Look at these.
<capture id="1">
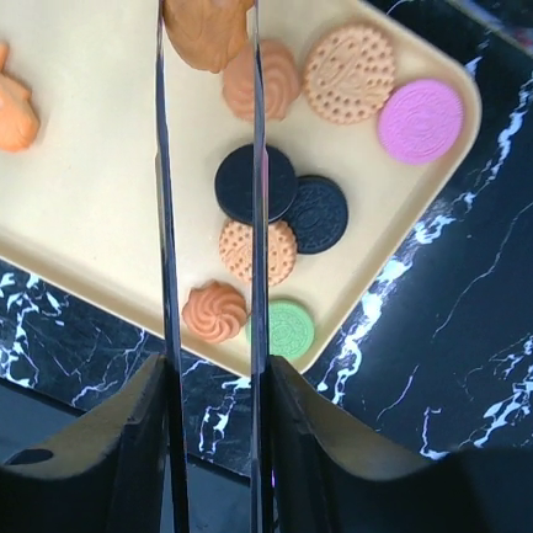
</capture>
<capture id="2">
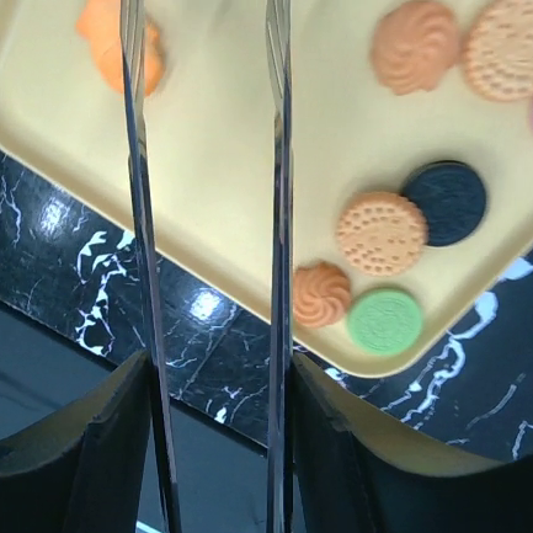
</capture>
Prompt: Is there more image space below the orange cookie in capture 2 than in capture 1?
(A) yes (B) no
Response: B

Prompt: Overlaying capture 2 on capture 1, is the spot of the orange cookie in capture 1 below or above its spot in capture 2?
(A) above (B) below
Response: A

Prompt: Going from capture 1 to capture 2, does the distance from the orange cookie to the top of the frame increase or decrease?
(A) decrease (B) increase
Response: B

